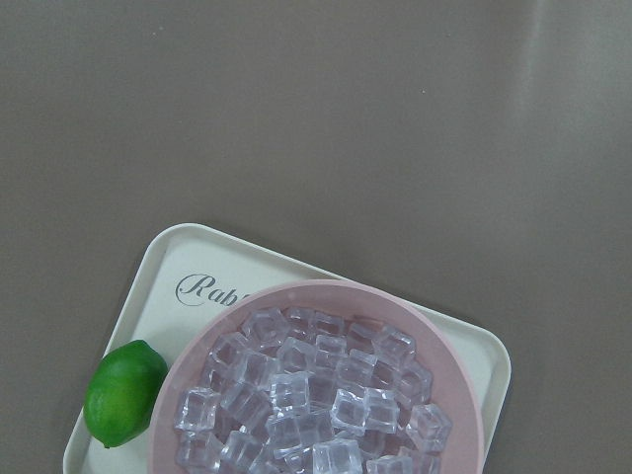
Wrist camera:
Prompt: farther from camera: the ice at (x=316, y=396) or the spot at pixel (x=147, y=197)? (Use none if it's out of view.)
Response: spot at pixel (x=147, y=197)

